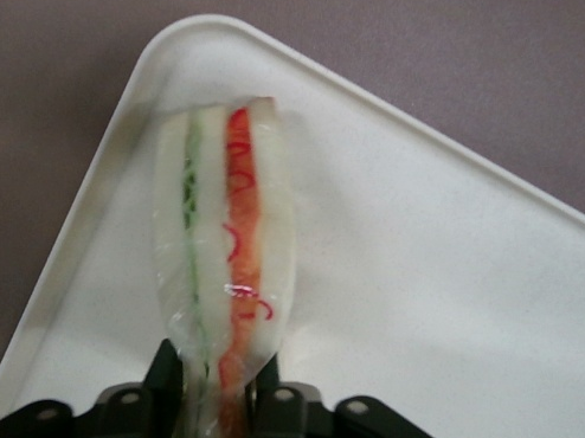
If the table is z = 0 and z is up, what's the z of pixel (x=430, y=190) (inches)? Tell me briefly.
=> It's 0.0 inches up.
